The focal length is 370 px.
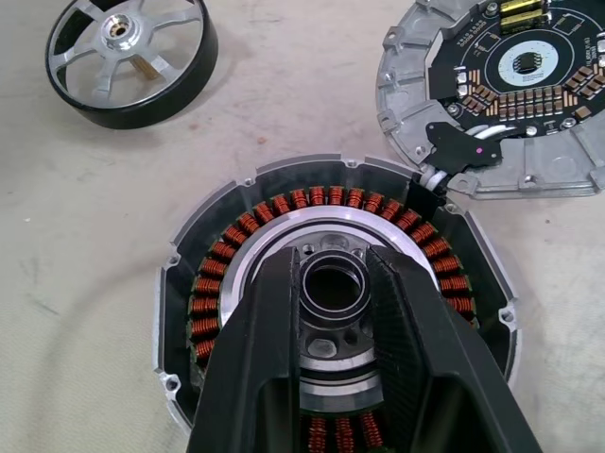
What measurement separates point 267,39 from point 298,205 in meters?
0.134

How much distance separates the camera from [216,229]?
12.3cm

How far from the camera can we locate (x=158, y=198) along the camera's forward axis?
0.507ft

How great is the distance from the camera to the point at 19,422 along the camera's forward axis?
0.113 m

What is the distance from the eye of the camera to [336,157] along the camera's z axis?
0.406 feet

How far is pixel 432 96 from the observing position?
124 millimetres

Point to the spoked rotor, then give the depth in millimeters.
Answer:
[130,56], 186 millimeters

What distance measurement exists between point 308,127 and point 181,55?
3.55 inches

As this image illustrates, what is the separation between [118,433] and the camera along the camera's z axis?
0.357ft

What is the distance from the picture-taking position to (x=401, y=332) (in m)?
0.067

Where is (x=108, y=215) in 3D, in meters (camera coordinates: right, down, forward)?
(-0.079, -0.004, 0.151)

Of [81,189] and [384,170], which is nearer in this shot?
[384,170]

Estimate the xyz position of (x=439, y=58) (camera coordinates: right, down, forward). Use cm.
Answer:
(4.9, -5.8, 12.7)

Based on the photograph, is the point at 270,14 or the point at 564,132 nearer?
the point at 564,132

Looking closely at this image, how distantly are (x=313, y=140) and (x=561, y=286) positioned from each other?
4.31 inches

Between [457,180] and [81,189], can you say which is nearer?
[457,180]

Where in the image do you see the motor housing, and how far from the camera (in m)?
(337, 310), 0.092 m

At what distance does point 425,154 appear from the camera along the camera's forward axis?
0.117 meters

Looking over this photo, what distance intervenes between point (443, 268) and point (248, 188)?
0.066 metres
